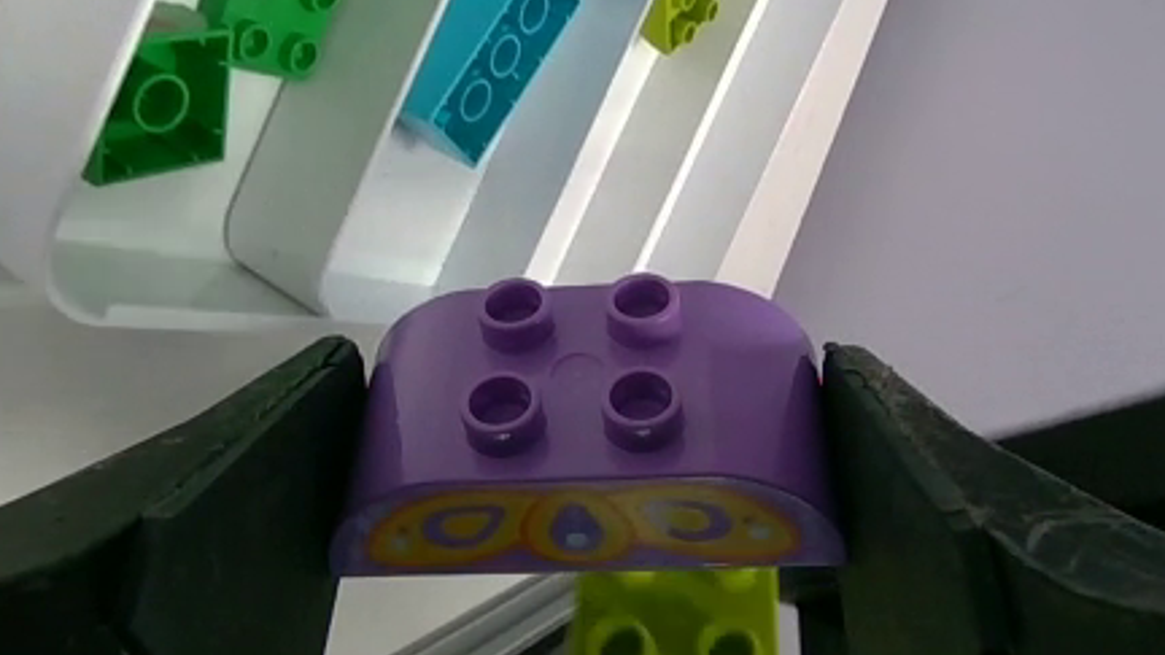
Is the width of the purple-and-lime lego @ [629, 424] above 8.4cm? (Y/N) N
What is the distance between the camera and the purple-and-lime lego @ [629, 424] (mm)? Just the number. 115
